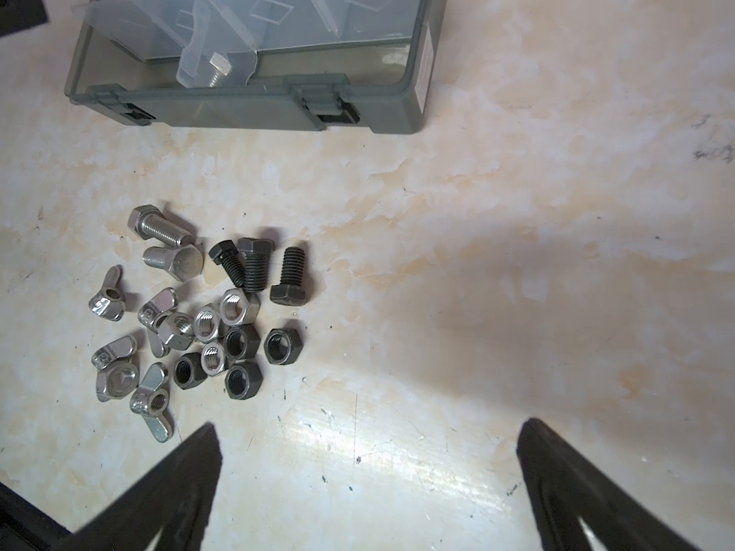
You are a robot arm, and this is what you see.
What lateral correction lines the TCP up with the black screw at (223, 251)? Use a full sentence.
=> The left-right offset of the black screw at (223, 251) with respect to the end effector is 3.9 in left.
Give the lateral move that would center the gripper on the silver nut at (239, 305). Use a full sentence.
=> The horizontal offset in the image from the tool tip to the silver nut at (239, 305) is 3.6 in left.
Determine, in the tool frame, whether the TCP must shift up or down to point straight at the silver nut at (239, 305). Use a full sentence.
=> For pointing at the silver nut at (239, 305), the required vertical shift in the end effector's frame is down.
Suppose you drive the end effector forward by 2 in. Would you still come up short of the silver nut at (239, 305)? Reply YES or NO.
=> YES.
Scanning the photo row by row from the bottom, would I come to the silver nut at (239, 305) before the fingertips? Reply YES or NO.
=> NO.
